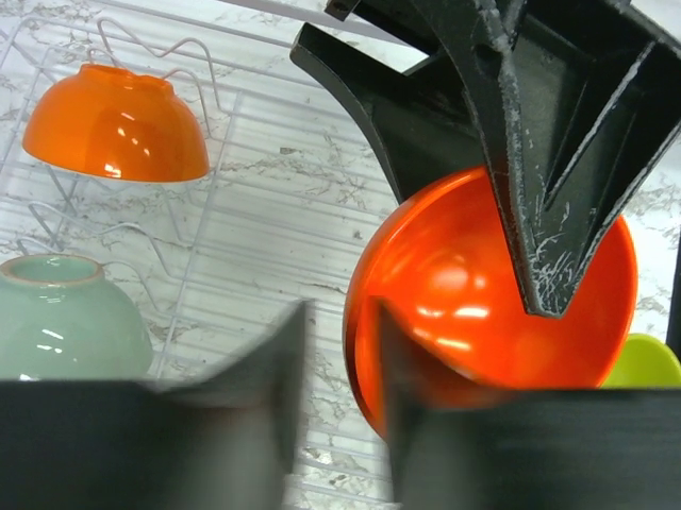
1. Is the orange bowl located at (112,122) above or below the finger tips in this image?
above
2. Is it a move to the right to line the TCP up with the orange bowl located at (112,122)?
nope
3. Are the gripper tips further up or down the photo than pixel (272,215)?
down
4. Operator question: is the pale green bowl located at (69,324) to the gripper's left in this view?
yep
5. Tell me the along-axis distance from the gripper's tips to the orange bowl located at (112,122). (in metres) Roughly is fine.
approx. 0.14 m
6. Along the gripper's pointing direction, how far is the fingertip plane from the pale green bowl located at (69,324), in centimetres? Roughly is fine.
approx. 4 cm
